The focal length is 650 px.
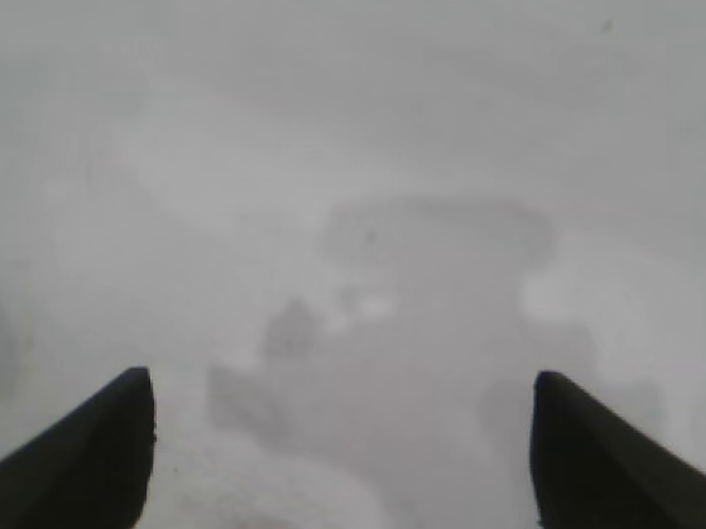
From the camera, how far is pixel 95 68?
0.850 ft

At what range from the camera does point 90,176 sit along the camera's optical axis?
0.842 feet

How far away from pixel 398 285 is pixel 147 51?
0.449 ft

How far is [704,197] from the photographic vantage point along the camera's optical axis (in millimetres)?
224

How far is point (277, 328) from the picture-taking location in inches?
9.54

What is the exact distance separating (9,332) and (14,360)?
0.037 ft

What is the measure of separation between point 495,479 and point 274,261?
0.11 metres

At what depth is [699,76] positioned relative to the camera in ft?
0.74

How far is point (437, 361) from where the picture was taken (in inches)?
9.18

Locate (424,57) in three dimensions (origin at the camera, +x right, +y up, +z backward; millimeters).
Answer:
(27, 77, -240)

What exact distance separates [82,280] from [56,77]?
0.275 ft

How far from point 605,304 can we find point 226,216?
0.463 ft

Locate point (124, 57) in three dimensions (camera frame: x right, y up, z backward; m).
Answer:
(-0.091, 0.083, -0.258)

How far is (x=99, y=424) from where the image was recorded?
9.7 cm

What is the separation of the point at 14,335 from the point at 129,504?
0.610ft

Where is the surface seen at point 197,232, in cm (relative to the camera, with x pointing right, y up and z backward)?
(-6.0, 1.2, -24.9)

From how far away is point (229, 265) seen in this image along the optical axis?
24.6cm

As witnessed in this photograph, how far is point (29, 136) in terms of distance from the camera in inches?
10.29
